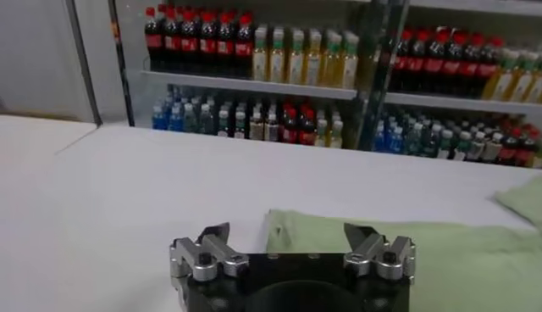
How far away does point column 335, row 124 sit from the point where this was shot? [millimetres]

1222 millimetres

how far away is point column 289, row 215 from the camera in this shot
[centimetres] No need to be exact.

34 centimetres

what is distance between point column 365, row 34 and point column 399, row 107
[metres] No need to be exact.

0.47 metres

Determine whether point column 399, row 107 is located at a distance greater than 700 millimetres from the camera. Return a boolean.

true

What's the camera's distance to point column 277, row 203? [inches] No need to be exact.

14 inches

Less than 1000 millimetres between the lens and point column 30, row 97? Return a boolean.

false

